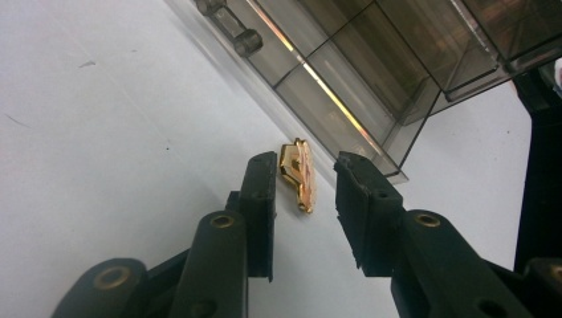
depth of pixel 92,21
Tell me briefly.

From where the picture was taken, pixel 92,21 is about 11.9 cm away.

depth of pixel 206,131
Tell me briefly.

From where the picture was taken, pixel 206,131 is about 13.1 cm away.

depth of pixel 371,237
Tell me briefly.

From where the picture was taken, pixel 371,237 is about 7.6 cm away.

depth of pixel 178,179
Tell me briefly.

From where the picture was taken, pixel 178,179 is about 11.8 cm away.

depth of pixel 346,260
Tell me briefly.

From where the picture was taken, pixel 346,260 is about 14.9 cm away.

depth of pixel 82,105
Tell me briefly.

From where the picture was taken, pixel 82,105 is about 10.8 cm away.

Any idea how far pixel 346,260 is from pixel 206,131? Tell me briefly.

A string stretched from pixel 346,260 to pixel 206,131 would measure 9.6 cm.

